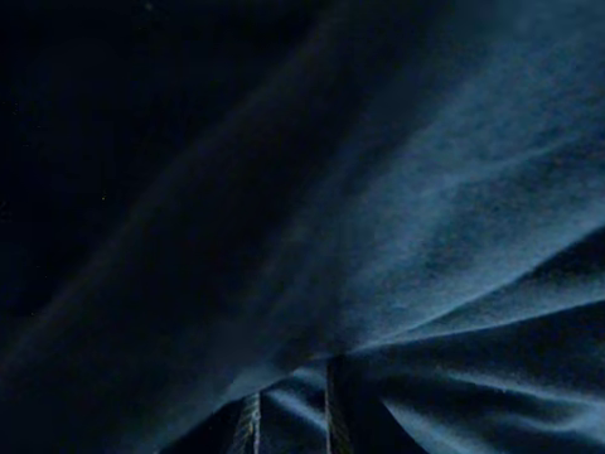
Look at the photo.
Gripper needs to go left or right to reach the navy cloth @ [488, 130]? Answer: Pretty sure it's right.
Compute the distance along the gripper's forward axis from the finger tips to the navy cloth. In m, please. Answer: Estimated 0.026m.
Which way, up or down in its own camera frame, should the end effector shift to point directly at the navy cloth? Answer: Needs to go up.
